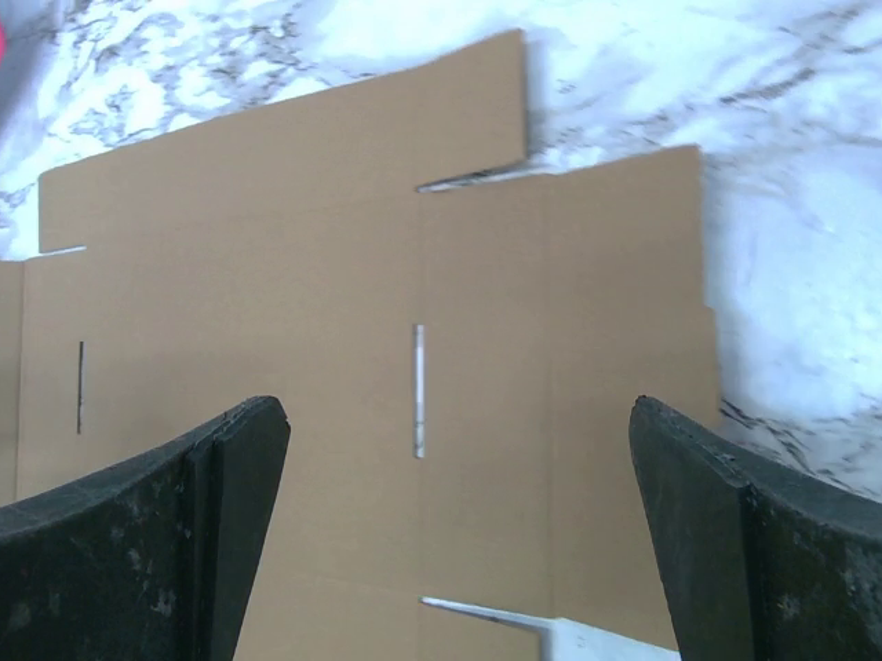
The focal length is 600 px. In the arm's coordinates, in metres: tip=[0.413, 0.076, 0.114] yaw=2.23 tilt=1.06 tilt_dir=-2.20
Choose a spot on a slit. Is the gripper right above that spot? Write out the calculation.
Slit: at (418, 329)
Going straight down, the gripper lands at: (576, 408)
Offset right in the picture ≈ -0.072 m
Offset up in the picture ≈ 0.036 m
Picture right, in the arm's axes = (cos(yaw), sin(yaw)) = (cos(2.23), sin(2.23)) = (-0.612, 0.790)
Picture up, in the arm's axes = (-sin(yaw), cos(yaw)) = (-0.790, -0.612)
Move = offset right × picture right + offset up × picture up = -0.072 × (-0.612, 0.790) + 0.036 × (-0.790, -0.612) = (0.016, -0.079) m
Target = tip + move = (0.413, 0.076) + (0.016, -0.079) = (0.429, -0.003) m
Length of the move = √(0.016² + (-0.079)²) = 0.081 m
Lined up (within 0.02 m)? 0.081 ≥ 0.02, so no
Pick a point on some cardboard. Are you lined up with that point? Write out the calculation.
Cardboard: at (255, 281)
Going straight down, the gripper lands at: (576, 408)
Offset right in the picture ≈ -0.174 m
Offset up in the picture ≈ 0.068 m
Picture right, in the arm's axes = (cos(yaw), sin(yaw)) = (cos(2.23), sin(2.23)) = (-0.612, 0.790)
Picture up, in the arm's axes = (-sin(yaw), cos(yaw)) = (-0.790, -0.612)
Move = offset right × picture right + offset up × picture up = -0.174 × (-0.612, 0.790) + 0.068 × (-0.790, -0.612) = (0.053, -0.179) m
Target = tip + move = (0.413, 0.076) + (0.053, -0.179) = (0.466, -0.103) m
Length of the move = √(0.053² + (-0.179)²) = 0.187 m
Lined up (within 0.02 m)? 0.187 ≥ 0.02, so no
